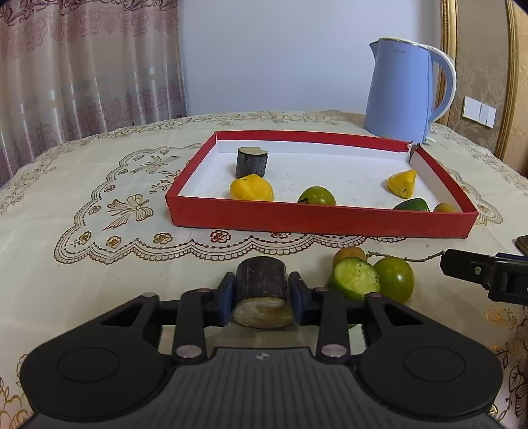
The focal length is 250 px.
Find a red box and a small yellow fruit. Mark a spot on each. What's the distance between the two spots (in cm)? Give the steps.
Red box: pixel (195, 212), depth ≈ 20.8 cm
Small yellow fruit: pixel (250, 188), depth ≈ 22.7 cm
Gap in the image plane ≈ 5.2 cm
Depth gap = 22.7 − 20.8 = 1.9 cm
Total distance = √(gap in the image plane² + depth gap²) = √(5.2² + 1.9²) = 5.5 cm
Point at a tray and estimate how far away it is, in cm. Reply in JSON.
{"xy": [352, 166], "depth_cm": 32.0}
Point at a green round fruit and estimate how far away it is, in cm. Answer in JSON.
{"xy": [396, 276], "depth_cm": 13.7}
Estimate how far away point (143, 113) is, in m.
1.017
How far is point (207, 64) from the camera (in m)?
1.056
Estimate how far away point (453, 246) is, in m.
0.193
